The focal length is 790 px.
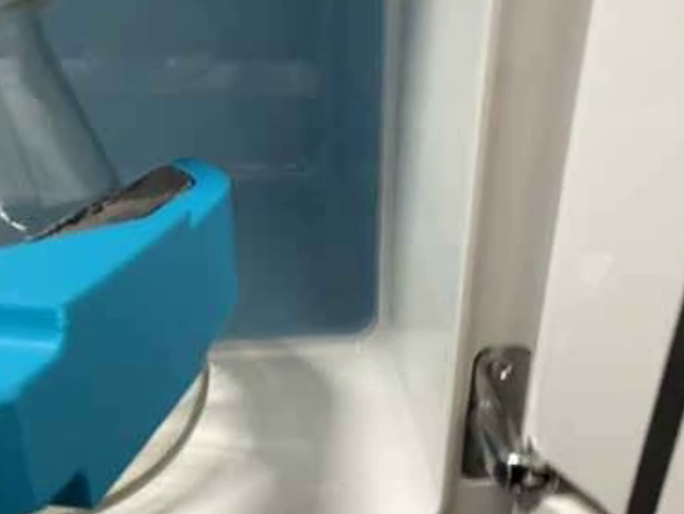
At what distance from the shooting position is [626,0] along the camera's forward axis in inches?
4.36

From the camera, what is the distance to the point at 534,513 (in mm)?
152

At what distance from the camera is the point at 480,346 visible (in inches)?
6.07

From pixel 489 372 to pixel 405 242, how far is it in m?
0.053

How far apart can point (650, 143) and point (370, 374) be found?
0.127 metres

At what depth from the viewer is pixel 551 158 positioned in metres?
0.132

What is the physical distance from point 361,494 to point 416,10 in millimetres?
110

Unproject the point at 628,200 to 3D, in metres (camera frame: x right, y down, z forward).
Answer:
(0.042, -0.008, 0.117)

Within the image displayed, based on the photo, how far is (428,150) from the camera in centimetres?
17.1

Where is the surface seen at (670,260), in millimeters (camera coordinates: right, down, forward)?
(47, 1, 112)

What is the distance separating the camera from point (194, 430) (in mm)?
206

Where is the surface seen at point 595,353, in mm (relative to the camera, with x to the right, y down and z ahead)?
(42, 16, 129)

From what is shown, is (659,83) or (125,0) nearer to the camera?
(659,83)

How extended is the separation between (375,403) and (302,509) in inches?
1.56

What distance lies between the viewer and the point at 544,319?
14.0 cm

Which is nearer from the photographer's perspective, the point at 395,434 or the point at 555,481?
the point at 555,481

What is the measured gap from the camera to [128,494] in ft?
0.613

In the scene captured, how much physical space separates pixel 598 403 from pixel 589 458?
0.011 metres

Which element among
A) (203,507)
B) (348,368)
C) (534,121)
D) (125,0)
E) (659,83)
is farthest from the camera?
(125,0)

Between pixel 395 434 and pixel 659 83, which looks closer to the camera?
pixel 659 83

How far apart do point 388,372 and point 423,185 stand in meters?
0.063

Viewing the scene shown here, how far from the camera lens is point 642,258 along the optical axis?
0.382 feet

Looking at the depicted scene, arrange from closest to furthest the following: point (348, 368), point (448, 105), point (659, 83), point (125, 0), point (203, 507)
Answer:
point (659, 83) < point (448, 105) < point (203, 507) < point (348, 368) < point (125, 0)
